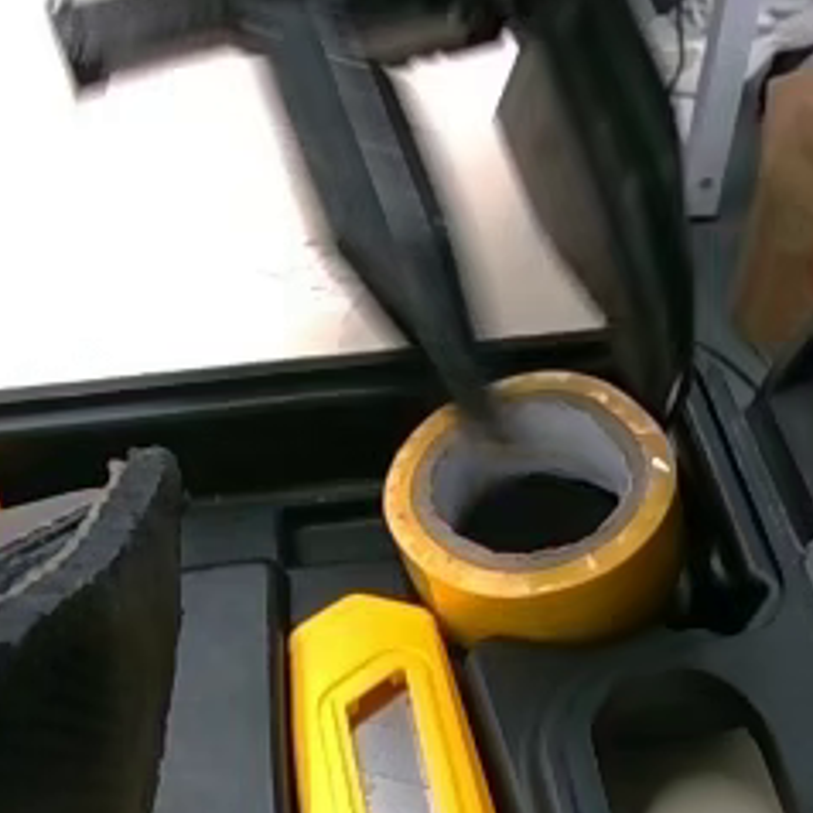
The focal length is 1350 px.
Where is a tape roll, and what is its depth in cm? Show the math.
Pixel: (538, 531)
Opposite edges: (387, 507), (674, 507)
Size in pixels = 674 - 387 = 287 px
Physical size: about 4.7 cm
Distance = focal length * physical size / size in pixels = 1350 * 4.7 / 287 = 22.1 cm
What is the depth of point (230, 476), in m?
0.253
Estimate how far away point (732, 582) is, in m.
0.227
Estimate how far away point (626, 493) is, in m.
0.229
